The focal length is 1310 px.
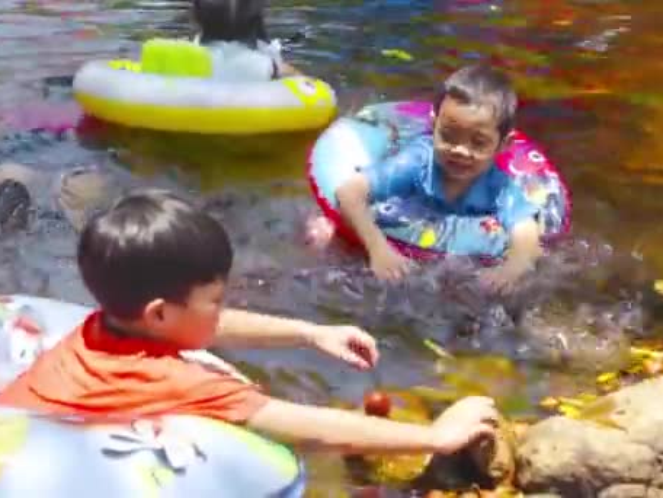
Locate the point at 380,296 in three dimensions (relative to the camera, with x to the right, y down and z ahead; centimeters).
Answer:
(17, 16, 449)

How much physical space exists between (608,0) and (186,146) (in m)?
4.31

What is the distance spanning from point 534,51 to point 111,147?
9.87 feet

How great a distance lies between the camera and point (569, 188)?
5661mm

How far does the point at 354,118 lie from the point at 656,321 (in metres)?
1.50

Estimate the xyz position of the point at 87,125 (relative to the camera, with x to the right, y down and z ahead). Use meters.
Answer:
(-1.16, -0.59, 6.23)

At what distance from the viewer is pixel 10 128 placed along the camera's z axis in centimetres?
595

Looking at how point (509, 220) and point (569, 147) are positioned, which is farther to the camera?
point (569, 147)

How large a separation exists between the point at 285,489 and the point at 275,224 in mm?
2496

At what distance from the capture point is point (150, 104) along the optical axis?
6.01 meters

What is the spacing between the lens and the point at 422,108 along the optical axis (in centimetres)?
532

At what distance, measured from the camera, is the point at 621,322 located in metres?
4.39

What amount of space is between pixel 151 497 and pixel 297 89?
3.81m

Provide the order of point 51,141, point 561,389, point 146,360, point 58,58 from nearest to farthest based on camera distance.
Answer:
point 146,360 < point 561,389 < point 51,141 < point 58,58

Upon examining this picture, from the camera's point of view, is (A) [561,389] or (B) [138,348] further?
(A) [561,389]

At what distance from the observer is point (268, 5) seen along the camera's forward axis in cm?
856

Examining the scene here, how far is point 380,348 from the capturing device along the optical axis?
4.17 m

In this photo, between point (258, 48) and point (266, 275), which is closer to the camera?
point (266, 275)

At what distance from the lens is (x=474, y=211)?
4739 mm

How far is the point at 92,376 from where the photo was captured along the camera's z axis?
2704 millimetres

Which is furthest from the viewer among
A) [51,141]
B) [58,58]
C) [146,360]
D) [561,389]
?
[58,58]

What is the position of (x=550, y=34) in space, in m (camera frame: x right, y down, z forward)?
(1.37, -1.35, 8.29)

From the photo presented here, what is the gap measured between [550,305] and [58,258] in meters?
1.73
